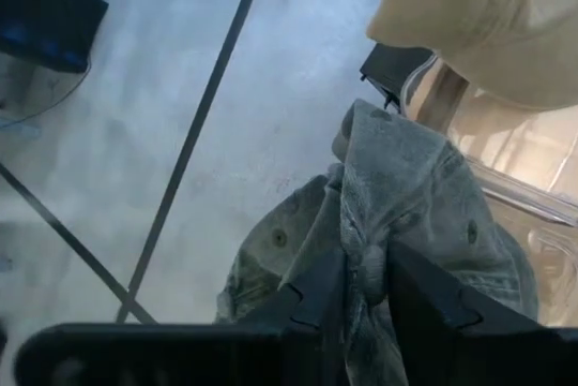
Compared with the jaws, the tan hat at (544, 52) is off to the right.
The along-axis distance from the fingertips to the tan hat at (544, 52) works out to 15 centimeters.
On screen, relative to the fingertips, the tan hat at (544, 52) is higher.
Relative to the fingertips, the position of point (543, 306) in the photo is lower.
